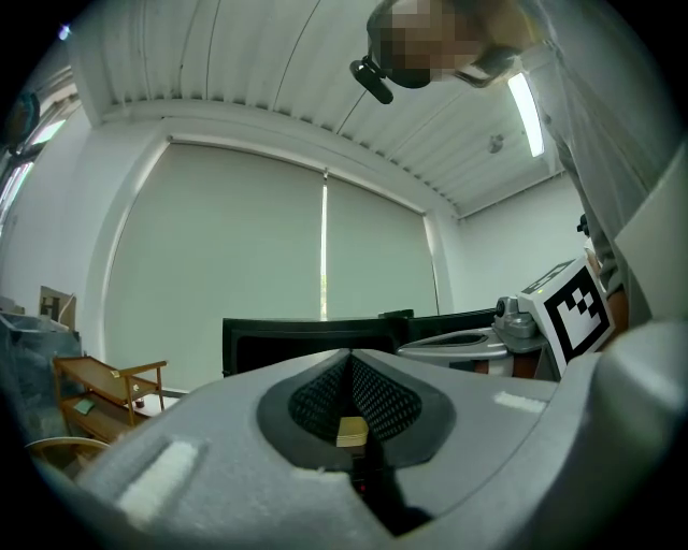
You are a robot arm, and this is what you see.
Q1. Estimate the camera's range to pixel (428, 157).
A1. 171 centimeters

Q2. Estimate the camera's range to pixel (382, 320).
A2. 30 centimeters

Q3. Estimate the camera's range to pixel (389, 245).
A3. 188 centimeters

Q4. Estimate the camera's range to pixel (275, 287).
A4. 117 centimeters

